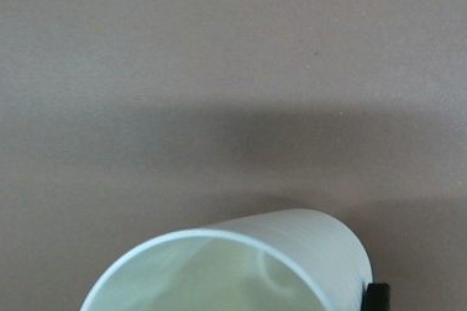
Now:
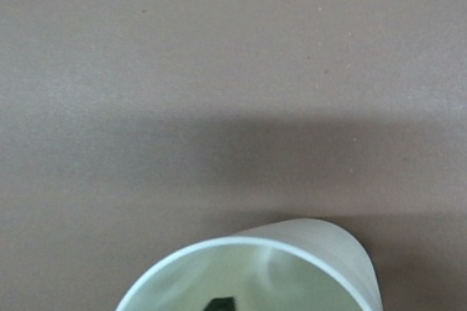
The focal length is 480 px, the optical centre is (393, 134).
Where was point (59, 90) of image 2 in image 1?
[79, 70]
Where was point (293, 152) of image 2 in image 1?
[287, 124]
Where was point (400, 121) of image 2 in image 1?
[381, 97]
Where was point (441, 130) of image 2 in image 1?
[417, 105]
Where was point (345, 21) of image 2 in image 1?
[332, 8]
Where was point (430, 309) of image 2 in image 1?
[407, 262]
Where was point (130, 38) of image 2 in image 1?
[141, 23]
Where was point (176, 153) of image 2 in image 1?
[183, 125]
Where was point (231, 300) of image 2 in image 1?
on the gripper
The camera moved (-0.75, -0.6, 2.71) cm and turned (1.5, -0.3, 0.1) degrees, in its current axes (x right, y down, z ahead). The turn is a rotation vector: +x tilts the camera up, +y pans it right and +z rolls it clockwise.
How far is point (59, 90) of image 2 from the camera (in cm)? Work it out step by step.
Match in image 1: (79, 70)
Lens distortion: small
With the camera's turn undone = (79, 70) rotated by (-1.5, 0.3, -0.1) degrees = (83, 83)
Parallax in x = 83 - 59 = 24 px
Pixels from centre = 83 - 393 = -310 px
Depth = (focal length * move right - pixels from centre * move ahead) / parallax = (480 * (-0.75) - (-310) * 2.71) / 24 = (-360 - (-840.1)) / 24 = 480.1 / 24 = 20.0 cm
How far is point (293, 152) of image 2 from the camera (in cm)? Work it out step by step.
Match in image 1: (287, 124)
Lens distortion: small
With the camera's turn undone = (287, 124) rotated by (-1.5, 0.3, -0.1) degrees = (290, 137)
Parallax in y = 137 - 152 = -15 px
Pixels from centre = 137 - 134 = 3 px
Depth = (focal length * move down - pixels from centre * move ahead) / parallax = (480 * (-0.6) - 3 * 2.71) / (-15) = (-288 - 8.13) / (-15) = -296.13 / (-15) = 19.7 cm
